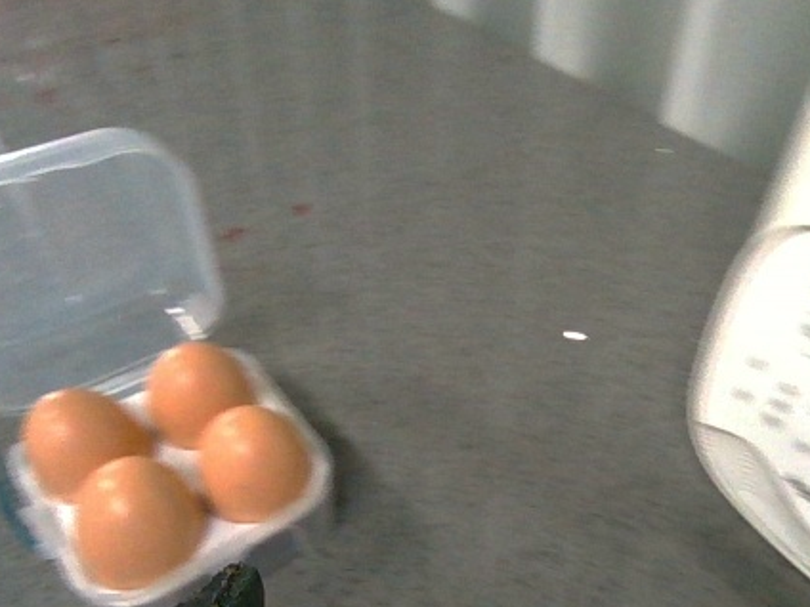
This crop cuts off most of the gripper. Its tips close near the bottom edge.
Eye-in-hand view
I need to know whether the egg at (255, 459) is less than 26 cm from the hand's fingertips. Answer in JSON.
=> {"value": true}
